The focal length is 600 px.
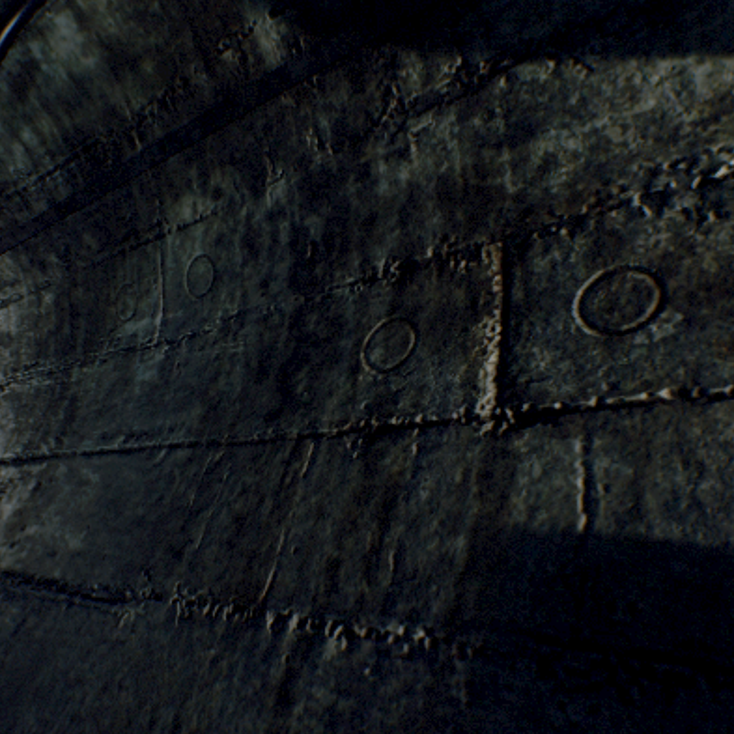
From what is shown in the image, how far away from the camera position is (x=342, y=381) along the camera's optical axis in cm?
115

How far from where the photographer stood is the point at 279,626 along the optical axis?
898 millimetres

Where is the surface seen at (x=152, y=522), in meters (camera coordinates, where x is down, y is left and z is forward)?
(0.33, 0.46, 1.22)

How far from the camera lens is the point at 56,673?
1.06 metres

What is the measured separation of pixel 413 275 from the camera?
1.17m

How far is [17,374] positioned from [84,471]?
0.79 metres

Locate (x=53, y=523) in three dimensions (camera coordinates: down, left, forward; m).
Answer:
(0.40, 0.79, 1.42)

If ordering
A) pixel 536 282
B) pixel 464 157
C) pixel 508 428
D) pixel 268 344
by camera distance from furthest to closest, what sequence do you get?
pixel 268 344, pixel 464 157, pixel 536 282, pixel 508 428

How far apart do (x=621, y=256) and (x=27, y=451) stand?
1.69 metres

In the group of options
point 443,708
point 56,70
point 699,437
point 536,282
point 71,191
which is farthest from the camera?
point 71,191

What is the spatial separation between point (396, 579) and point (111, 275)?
137 centimetres

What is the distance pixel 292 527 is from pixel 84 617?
1.64ft

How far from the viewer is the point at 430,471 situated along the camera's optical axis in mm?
944

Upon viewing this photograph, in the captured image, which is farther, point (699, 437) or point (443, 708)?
point (699, 437)

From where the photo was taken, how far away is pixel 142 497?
1287 millimetres

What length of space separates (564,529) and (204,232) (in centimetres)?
116

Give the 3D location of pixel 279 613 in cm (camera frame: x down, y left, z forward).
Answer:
(38, 14, 91)

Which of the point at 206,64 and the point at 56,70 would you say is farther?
the point at 56,70

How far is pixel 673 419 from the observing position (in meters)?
0.81

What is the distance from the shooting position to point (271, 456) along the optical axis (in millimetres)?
1151

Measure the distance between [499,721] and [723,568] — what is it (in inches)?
11.3

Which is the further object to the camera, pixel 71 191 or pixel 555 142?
pixel 71 191

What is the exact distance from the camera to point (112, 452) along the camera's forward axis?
1.47 meters
